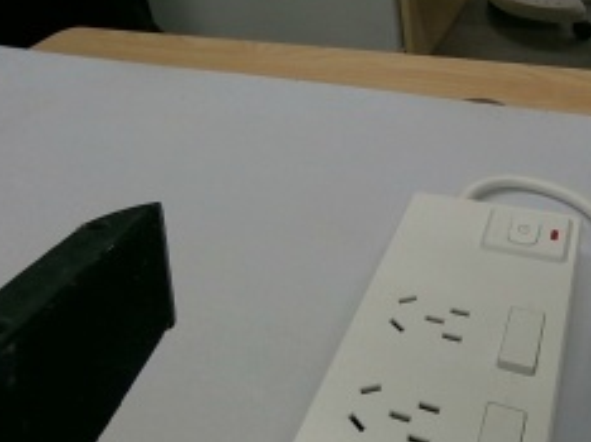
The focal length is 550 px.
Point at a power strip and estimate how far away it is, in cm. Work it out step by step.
Location: (430, 418)
Opposite edges: (345, 339), (560, 370)
Span in pixels = √((560 - 345)² + (370 - 339)²) = 217 px
Physical span ≈ 8.4 cm
Distance from the camera = focal length · physical span / span in pixels = 550 · 8.4 / 217 = 21.3 cm
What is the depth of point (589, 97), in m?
0.412
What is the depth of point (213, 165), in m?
0.374
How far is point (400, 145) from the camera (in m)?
0.365
